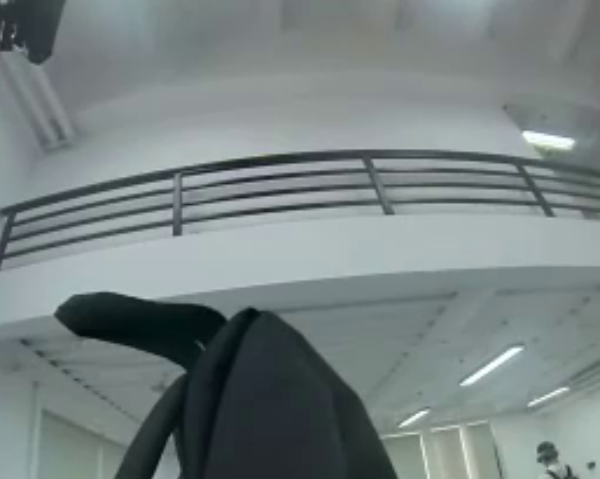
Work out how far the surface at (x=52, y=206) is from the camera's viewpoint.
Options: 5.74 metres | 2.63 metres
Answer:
2.63 metres
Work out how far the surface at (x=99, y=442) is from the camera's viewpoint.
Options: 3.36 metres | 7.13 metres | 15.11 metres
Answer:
3.36 metres
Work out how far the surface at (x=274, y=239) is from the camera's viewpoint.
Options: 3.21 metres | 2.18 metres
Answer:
2.18 metres
